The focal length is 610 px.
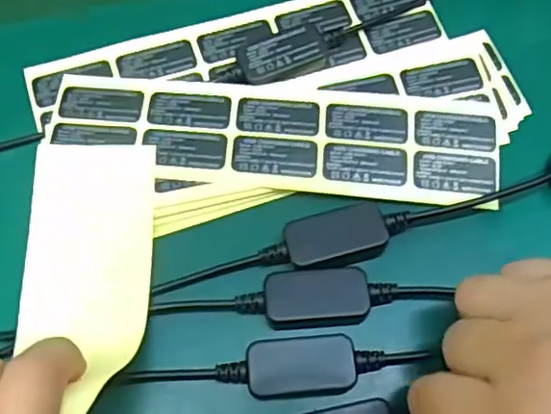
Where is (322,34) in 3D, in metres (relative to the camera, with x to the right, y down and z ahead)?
(0.023, -0.083, 0.297)

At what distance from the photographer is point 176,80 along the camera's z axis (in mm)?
292

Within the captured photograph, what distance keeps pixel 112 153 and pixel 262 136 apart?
6.7 cm

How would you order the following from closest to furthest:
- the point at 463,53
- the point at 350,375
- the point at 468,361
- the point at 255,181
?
the point at 468,361 < the point at 350,375 < the point at 255,181 < the point at 463,53

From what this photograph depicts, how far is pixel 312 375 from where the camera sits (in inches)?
9.46

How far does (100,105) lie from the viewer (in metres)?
0.284

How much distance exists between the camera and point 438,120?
0.283 meters

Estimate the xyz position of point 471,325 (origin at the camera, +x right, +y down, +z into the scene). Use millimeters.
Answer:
(69, 41, 214)

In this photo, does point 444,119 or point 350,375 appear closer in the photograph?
point 350,375

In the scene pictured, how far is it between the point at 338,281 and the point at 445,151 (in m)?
0.081

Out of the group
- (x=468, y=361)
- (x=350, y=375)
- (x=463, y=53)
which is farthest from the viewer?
(x=463, y=53)

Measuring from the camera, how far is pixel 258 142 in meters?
0.277

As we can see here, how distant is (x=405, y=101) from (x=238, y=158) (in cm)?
8.2

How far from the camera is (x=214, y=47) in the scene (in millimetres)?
305

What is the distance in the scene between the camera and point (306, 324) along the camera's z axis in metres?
0.247

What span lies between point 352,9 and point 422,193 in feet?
0.350

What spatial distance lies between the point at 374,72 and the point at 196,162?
0.096m

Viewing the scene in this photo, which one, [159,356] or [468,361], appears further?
[159,356]

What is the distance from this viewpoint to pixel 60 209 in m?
0.259

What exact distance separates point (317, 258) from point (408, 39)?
12.8 centimetres

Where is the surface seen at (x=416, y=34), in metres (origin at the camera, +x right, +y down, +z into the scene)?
(0.071, -0.087, 0.310)

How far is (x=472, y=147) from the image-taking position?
0.281 meters

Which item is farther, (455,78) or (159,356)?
(455,78)
